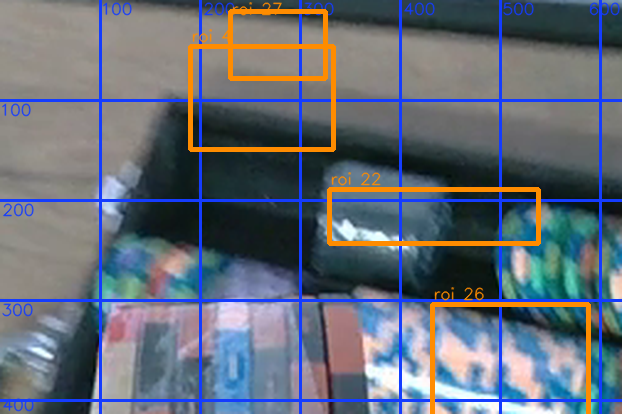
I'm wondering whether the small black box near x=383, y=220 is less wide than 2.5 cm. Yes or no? No.
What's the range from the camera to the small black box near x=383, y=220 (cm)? 30.7 cm.
